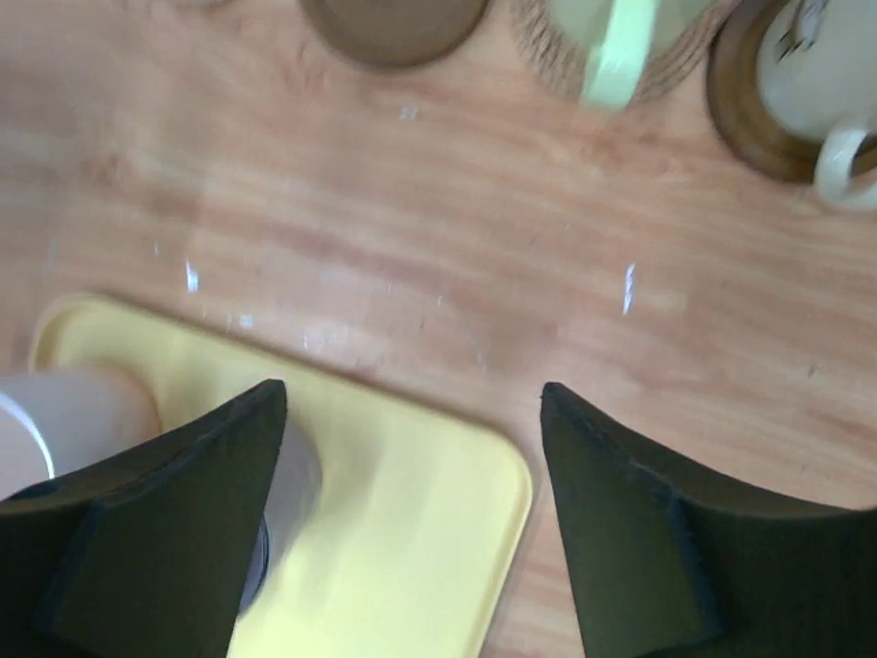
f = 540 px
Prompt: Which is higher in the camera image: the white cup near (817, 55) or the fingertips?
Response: In the camera image, the white cup near (817, 55) appears higher than the fingertips.

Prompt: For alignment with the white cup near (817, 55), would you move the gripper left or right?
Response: Easy: right.

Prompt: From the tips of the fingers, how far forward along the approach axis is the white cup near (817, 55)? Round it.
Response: Something like 0.15 m.

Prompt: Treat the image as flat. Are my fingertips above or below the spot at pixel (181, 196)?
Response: The fingertips appear below the spot at pixel (181, 196) in the image.

